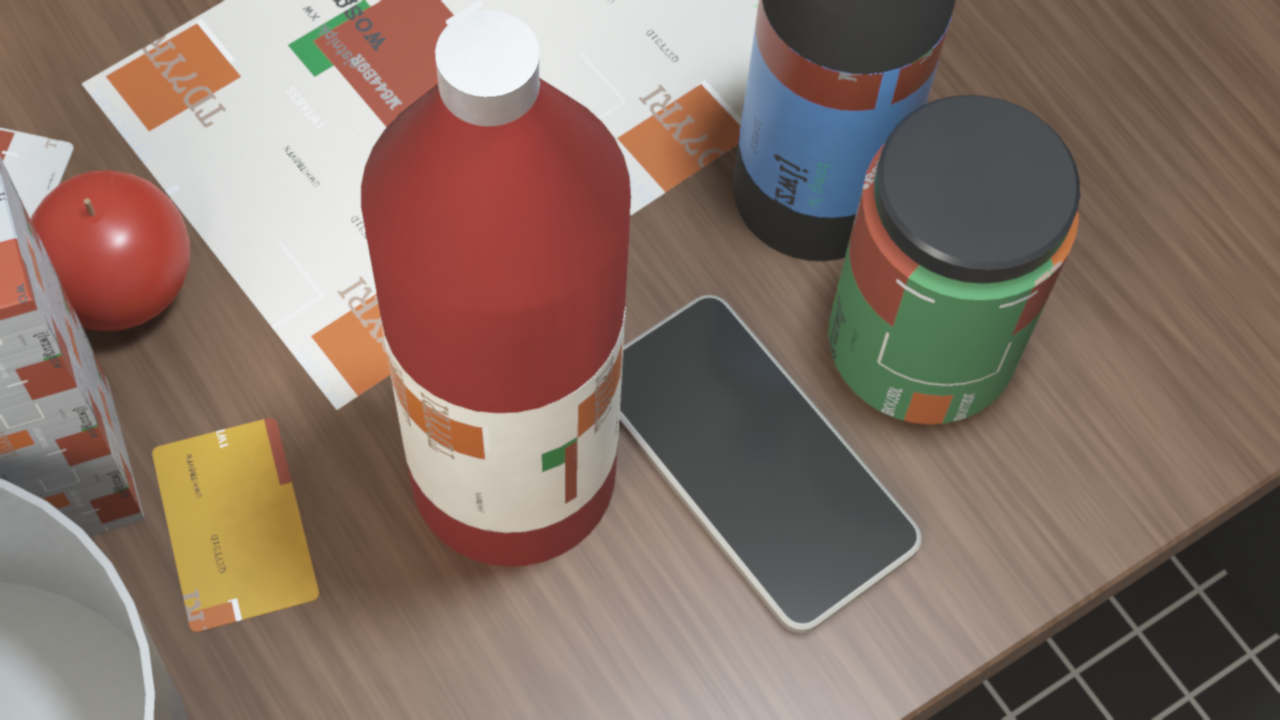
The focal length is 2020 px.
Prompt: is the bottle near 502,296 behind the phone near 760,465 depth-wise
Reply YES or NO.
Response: NO

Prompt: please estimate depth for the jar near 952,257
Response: 75.7 centimetres

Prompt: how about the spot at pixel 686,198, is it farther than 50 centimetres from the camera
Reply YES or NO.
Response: YES

